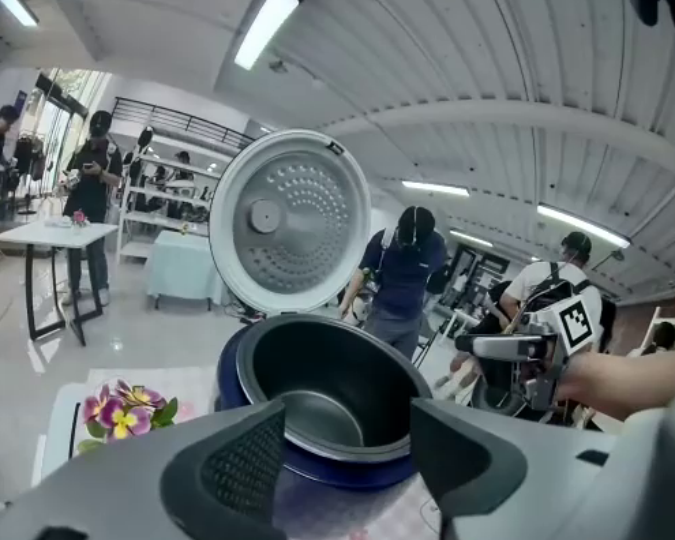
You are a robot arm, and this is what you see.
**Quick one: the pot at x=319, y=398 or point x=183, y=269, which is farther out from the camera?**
point x=183, y=269

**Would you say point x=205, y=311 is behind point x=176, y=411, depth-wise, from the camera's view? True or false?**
True

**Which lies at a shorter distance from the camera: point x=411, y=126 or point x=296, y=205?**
point x=296, y=205

